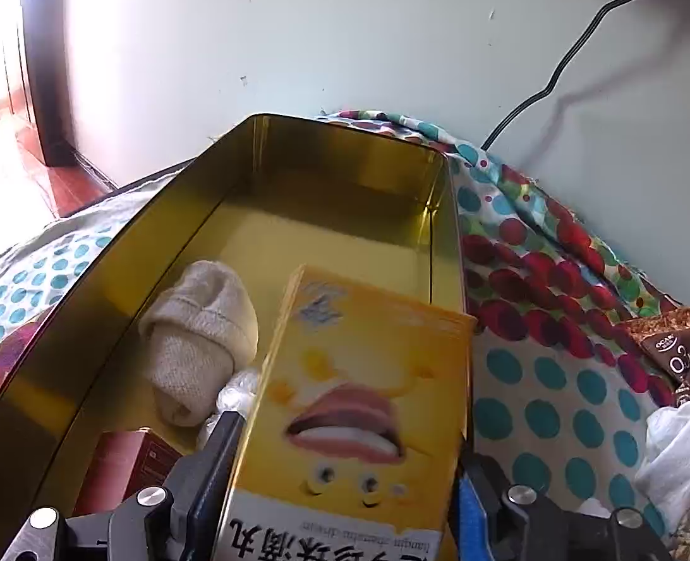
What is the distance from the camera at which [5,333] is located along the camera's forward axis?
12.03 inches

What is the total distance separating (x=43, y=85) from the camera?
121.0cm

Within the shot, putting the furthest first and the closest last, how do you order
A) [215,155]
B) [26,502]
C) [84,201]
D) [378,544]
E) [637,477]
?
[84,201] > [215,155] > [637,477] > [26,502] > [378,544]

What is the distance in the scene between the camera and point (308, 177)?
306mm

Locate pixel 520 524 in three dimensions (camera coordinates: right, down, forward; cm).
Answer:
(3.7, 5.0, 6.4)

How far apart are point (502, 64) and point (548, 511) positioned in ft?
1.311

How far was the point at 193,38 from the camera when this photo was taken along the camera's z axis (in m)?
0.592

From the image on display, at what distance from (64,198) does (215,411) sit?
161.7 cm

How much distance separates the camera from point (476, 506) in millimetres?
71

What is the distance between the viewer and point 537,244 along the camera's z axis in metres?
0.293

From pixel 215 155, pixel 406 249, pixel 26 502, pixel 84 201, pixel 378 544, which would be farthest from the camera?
pixel 84 201

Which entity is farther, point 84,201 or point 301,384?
point 84,201

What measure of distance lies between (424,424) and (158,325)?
109mm

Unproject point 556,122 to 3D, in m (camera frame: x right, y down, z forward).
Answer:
(0.210, -0.163, 0.325)

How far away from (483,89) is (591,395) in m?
0.316

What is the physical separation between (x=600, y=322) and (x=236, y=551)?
0.287m

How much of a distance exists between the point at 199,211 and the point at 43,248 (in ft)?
1.191

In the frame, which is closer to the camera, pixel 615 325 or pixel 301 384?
pixel 301 384

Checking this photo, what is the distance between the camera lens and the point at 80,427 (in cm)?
12.9

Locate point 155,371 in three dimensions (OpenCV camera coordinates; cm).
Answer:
(-6.9, 3.2, 12.7)

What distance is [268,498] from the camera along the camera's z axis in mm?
70

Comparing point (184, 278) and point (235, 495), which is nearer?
point (235, 495)

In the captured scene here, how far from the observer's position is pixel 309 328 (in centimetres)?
9.0
